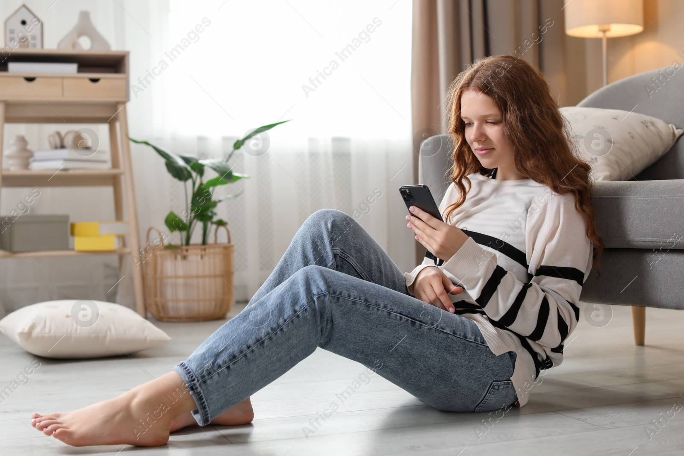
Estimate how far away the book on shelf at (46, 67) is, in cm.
202.1
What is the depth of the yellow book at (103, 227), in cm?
209.4
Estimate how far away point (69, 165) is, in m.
2.059
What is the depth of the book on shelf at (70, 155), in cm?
205.9
